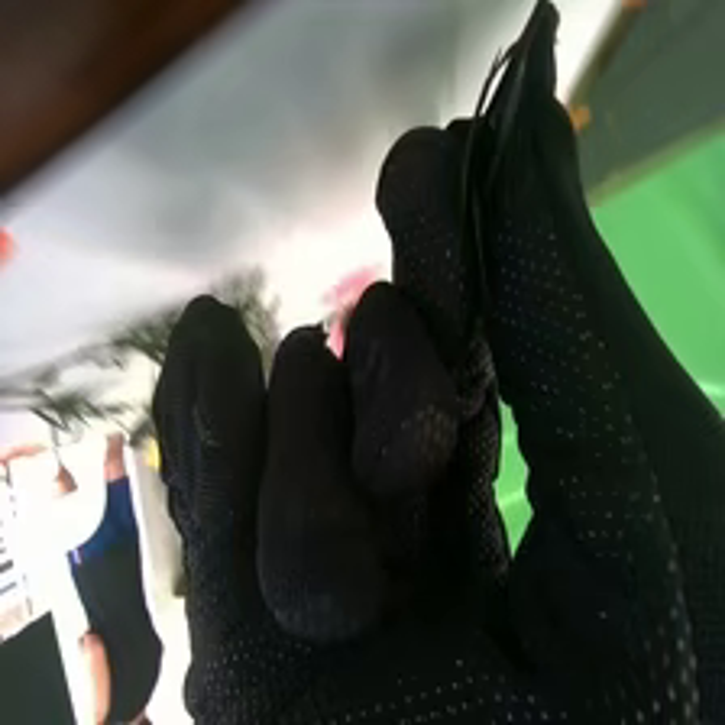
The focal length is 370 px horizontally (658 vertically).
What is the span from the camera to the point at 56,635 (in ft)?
2.14

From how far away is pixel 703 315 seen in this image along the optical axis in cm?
107.8

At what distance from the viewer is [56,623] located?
25.97 inches

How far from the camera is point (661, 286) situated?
1.10 m

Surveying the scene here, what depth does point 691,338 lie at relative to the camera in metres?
1.08

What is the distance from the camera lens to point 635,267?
1113 mm

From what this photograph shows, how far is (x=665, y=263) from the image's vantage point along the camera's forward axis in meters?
1.10

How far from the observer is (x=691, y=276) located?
1.08 meters

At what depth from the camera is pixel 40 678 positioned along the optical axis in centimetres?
62.3
